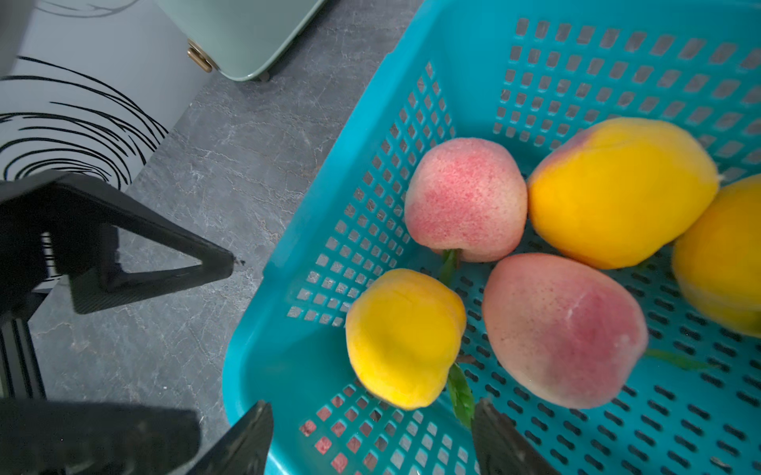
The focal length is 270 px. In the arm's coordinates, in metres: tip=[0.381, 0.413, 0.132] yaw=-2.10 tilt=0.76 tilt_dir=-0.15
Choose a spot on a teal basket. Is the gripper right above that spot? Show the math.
Teal basket: at (513, 73)
Going straight down, the gripper lands at: (404, 361)
Gap right in the image ~ 0.071 m
Gap up in the image ~ 0.166 m
Image right, in the arm's axes = (cos(yaw), sin(yaw)) = (cos(-2.10), sin(-2.10)) = (-0.505, -0.863)
Image up, in the arm's axes = (-sin(yaw), cos(yaw)) = (0.863, -0.505)
Move = gap right * image right + gap up * image up = 0.071 * (-0.505, -0.863) + 0.166 * (0.863, -0.505) = (0.107, -0.145) m
Target = tip + move = (0.381, 0.413) + (0.107, -0.145) = (0.488, 0.268) m
Length of the move = sqrt(0.107**2 + (-0.145)**2) = 0.180 m
Lined up (within 0.02 m)? 0.180 >= 0.02, so no
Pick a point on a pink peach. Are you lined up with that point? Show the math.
Pink peach: at (466, 200)
Going straight down, the gripper lands at: (404, 361)
Gap right in the image ~ 0.036 m
Gap up in the image ~ 0.080 m
Image right, in the arm's axes = (cos(yaw), sin(yaw)) = (cos(-2.10), sin(-2.10)) = (-0.505, -0.863)
Image up, in the arm's axes = (-sin(yaw), cos(yaw)) = (0.863, -0.505)
Move = gap right * image right + gap up * image up = 0.036 * (-0.505, -0.863) + 0.080 * (0.863, -0.505) = (0.051, -0.071) m
Target = tip + move = (0.381, 0.413) + (0.051, -0.071) = (0.432, 0.342) m
Length of the move = sqrt(0.051**2 + (-0.071)**2) = 0.087 m
Lined up (within 0.02 m)? 0.087 >= 0.02, so no
